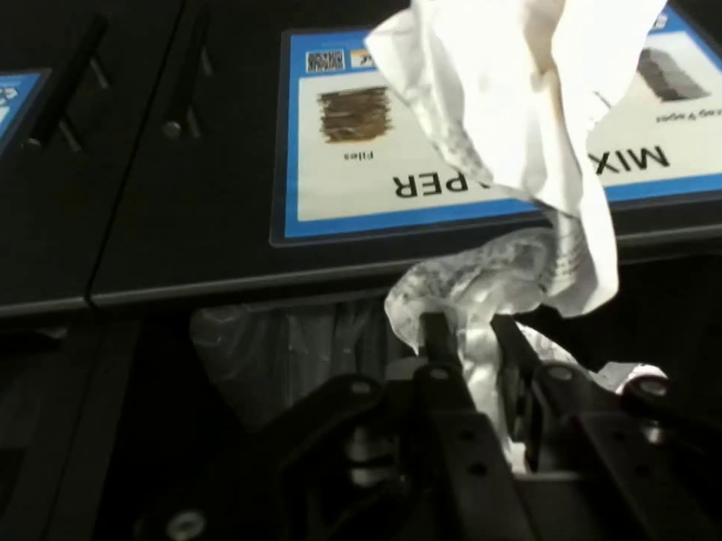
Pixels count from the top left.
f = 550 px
- What's the spatial distance between the surface at (502, 37) and the surface at (574, 166)? Answer in centimetres. Digits only.
= 3.7
- Judging from the image, how far is the crumpled paper near (516, 98) from the surface at (574, 119)? Answer in centimetres. Digits only.
= 1.6
- distance camera the crumpled paper near (516, 98)
Answer in centimetres. Digits only.
= 13.9
- depth from camera for the surface at (502, 37)
Answer in centimetres. Digits only.
= 13.7
- dist the surface at (204, 215) to the surface at (50, 146)? Answer in centimetres. Digits only.
= 13.6
